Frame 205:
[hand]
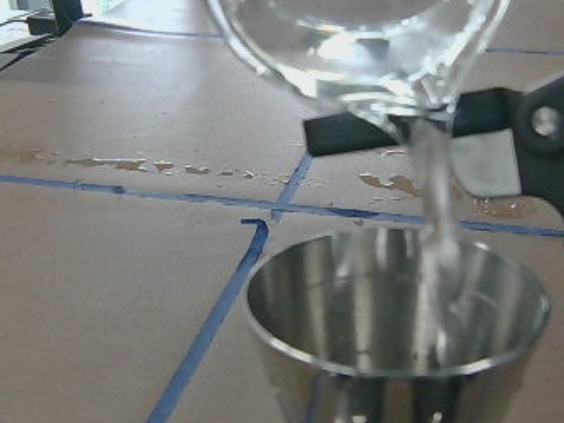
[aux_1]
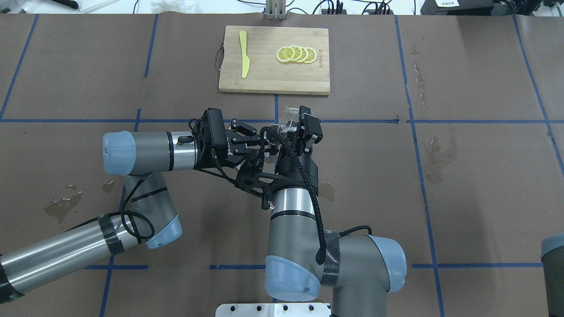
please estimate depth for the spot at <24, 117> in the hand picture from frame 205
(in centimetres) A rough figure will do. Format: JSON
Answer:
{"result_cm": 77}
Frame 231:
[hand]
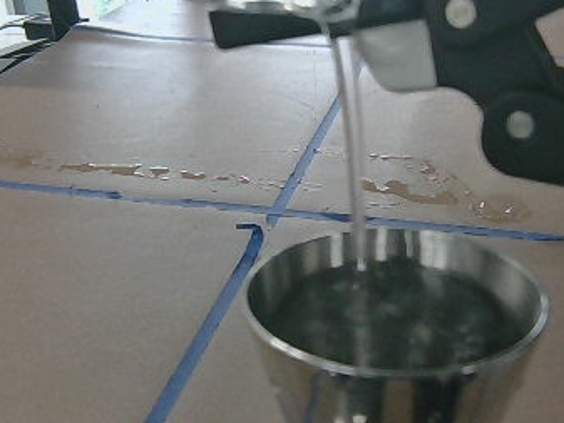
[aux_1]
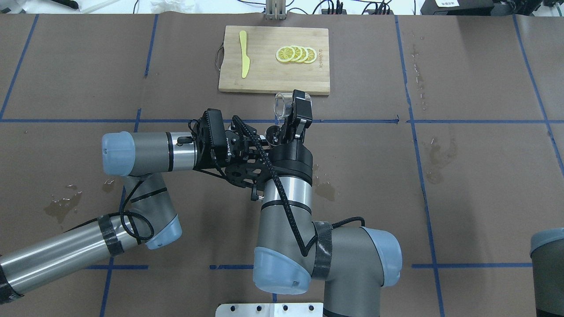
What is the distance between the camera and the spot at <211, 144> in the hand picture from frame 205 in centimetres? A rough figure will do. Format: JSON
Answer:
{"result_cm": 70}
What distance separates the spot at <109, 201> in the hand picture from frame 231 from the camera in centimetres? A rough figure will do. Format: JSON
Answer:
{"result_cm": 63}
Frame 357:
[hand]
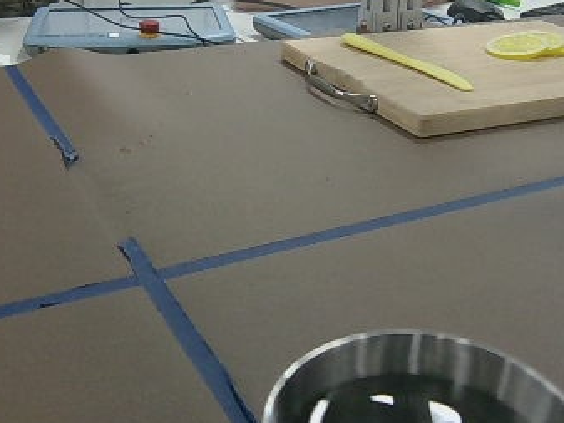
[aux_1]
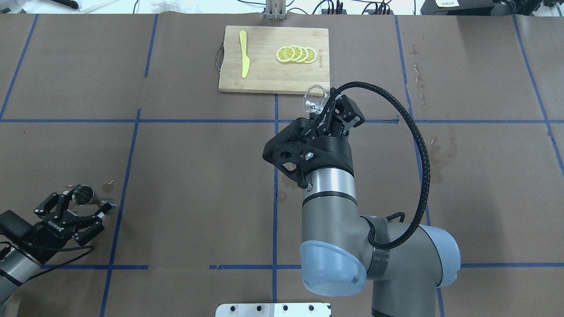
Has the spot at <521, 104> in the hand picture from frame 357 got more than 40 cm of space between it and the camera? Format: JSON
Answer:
{"result": true}
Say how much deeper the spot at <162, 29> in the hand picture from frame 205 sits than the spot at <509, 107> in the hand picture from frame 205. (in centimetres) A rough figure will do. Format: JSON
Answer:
{"result_cm": 83}
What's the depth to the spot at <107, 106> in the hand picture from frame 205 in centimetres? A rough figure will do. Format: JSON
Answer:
{"result_cm": 79}
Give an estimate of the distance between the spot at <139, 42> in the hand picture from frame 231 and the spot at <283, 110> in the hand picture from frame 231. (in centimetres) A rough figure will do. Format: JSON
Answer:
{"result_cm": 31}
